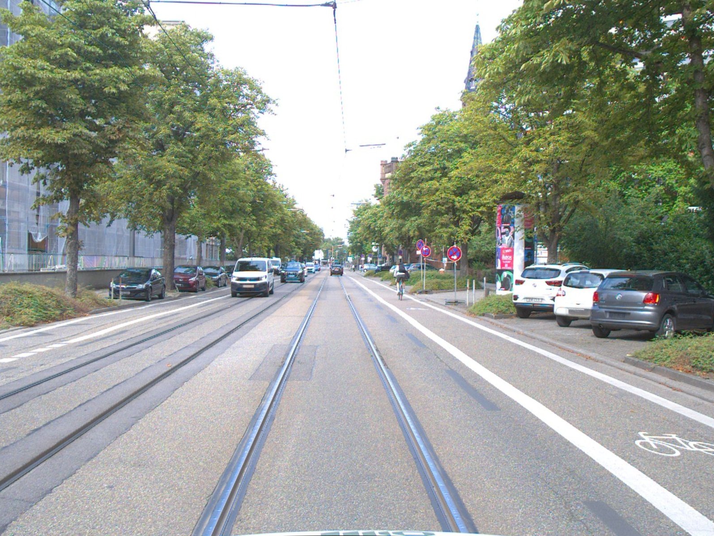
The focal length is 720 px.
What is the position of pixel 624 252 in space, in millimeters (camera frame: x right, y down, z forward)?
(10923, -605, 29637)

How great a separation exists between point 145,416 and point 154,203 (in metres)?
32.2

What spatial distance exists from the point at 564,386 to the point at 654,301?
640cm

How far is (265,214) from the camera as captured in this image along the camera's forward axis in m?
78.0

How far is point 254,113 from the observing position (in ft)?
120

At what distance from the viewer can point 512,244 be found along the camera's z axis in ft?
96.3

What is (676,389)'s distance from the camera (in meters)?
9.75

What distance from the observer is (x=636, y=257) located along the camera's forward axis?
28839 mm

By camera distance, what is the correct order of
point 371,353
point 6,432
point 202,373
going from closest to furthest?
point 6,432 → point 202,373 → point 371,353

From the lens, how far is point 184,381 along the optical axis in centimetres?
924

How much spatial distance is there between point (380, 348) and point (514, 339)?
387 centimetres

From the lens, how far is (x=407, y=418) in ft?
24.2

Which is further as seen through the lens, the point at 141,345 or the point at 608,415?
the point at 141,345

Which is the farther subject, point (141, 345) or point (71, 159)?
point (71, 159)

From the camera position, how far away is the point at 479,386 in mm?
9446

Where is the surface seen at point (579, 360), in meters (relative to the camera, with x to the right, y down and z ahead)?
(3.86, 1.52, 12.58)

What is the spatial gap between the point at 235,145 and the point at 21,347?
22.1 m

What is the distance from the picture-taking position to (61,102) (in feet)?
69.9

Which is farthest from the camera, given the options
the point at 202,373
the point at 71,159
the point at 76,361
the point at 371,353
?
the point at 71,159

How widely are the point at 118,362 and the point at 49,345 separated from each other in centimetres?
352

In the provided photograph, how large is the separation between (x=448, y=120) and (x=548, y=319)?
26.0 metres

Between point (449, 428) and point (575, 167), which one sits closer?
point (449, 428)

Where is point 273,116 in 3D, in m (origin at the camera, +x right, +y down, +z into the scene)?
(-4.19, -7.21, 35.97)
